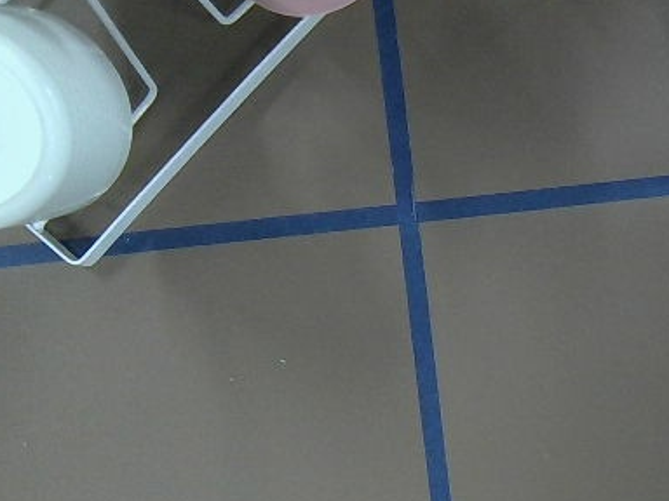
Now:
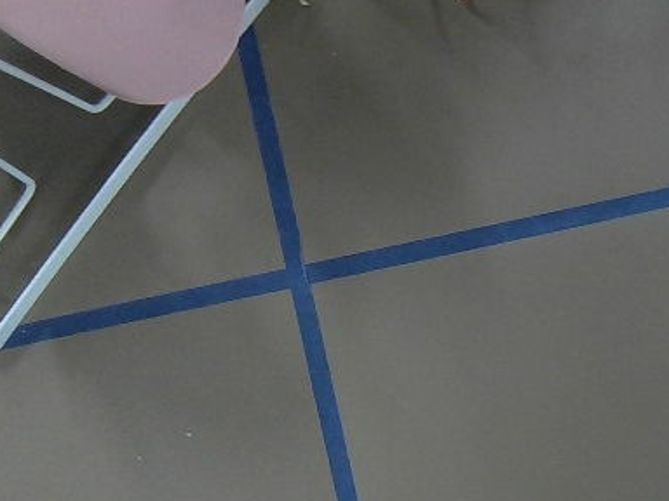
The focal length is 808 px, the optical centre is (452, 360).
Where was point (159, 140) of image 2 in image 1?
[286, 57]
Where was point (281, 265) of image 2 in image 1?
[392, 200]
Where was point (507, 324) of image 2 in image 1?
[610, 283]
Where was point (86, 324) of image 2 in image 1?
[190, 239]
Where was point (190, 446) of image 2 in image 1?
[282, 372]
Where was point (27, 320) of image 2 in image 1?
[132, 229]
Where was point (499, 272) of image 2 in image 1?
[607, 230]
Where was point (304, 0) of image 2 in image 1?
out of view
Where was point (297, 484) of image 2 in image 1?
[384, 422]
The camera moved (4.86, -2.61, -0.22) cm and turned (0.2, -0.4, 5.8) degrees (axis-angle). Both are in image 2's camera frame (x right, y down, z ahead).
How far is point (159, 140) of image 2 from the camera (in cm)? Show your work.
Match in image 1: (286, 57)
Lens distortion: small
Corrected for the turn = (286, 57) rotated by (-0.2, 0.4, -5.8) degrees = (263, 79)
Parallax in x = 263 - 159 = 104 px
Pixels from centre = 263 - 452 = -189 px
Depth = (focal length * move right - pixels from centre * move ahead) / parallax = (808 * 4.86 - (-189) * (-0.22)) / 104 = (3926.88 - 41.58) / 104 = 3885.3 / 104 = 37.4 cm
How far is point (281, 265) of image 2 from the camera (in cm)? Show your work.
Match in image 1: (392, 200)
Lens distortion: small
Corrected for the turn = (392, 200) rotated by (-0.2, 0.4, -5.8) degrees = (382, 210)
Parallax in x = 382 - 281 = 101 px
Pixels from centre = 382 - 452 = -70 px
Depth = (focal length * move right - pixels from centre * move ahead) / parallax = (808 * 4.86 - (-70) * (-0.22)) / 101 = (3926.88 - 15.4) / 101 = 3911.48 / 101 = 38.7 cm
